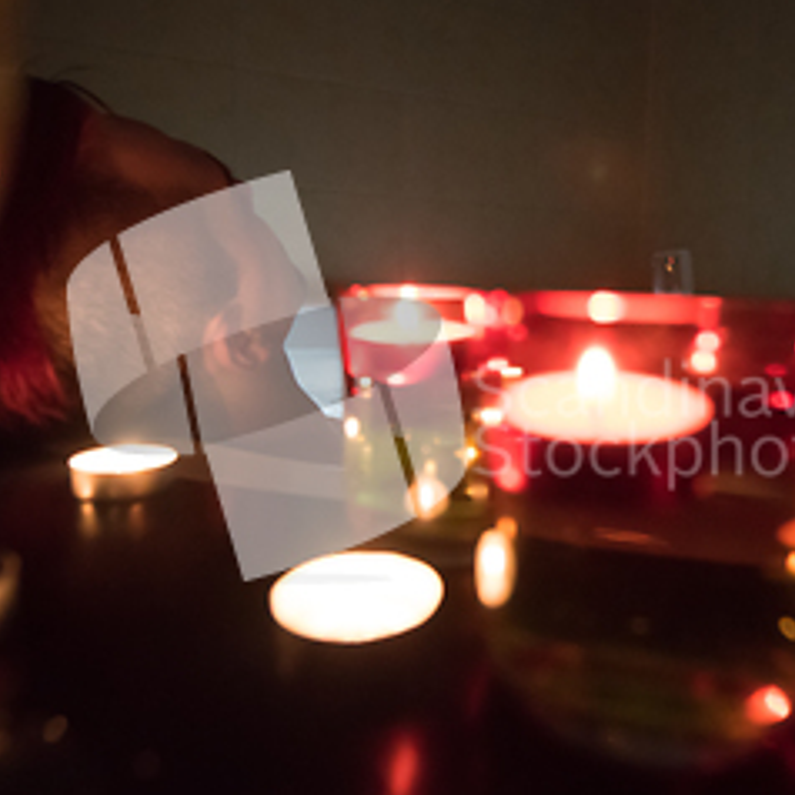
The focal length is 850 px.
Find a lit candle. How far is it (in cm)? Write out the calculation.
Position in the image: (599, 429)
Endpoints: (489, 435), (709, 422)
Size in the image = √((709 - 489)² + (435 - 422)²) = 220 px
Real size ≈ 4.0 cm
Distance from the camera = focal length × real size / size in the image = 850 × 4.0 / 220 = 15.5 cm
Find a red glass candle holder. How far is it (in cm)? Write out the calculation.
Position in the image: (673, 516)
Endpoints: (646, 763), (696, 298)
Size in the image = √((696 - 646)² + (763 - 298)²) = 468 px
Real size ≈ 8.7 cm
Distance from the camera = focal length × real size / size in the image = 850 × 8.7 / 468 = 15.8 cm
